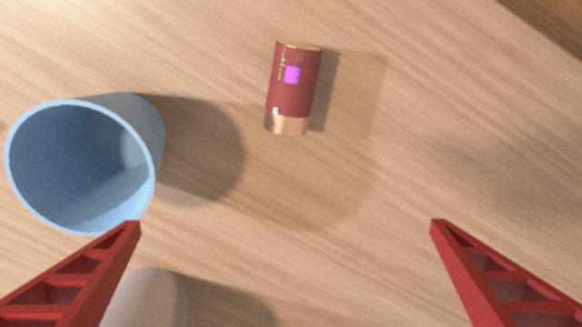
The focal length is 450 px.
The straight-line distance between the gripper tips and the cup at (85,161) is 26.0 cm.
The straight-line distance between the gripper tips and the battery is 18.7 cm.
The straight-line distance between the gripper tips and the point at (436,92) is 24.7 cm.
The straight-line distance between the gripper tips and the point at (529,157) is 30.0 cm.
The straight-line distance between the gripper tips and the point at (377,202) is 25.4 cm.
